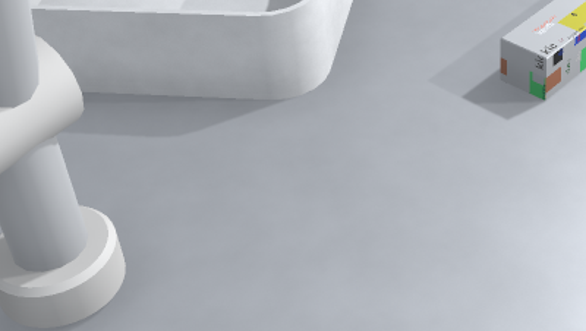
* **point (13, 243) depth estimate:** 66cm
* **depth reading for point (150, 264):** 71cm
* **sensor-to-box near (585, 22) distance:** 79cm
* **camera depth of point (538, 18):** 80cm
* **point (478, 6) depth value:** 89cm
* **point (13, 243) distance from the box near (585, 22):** 43cm
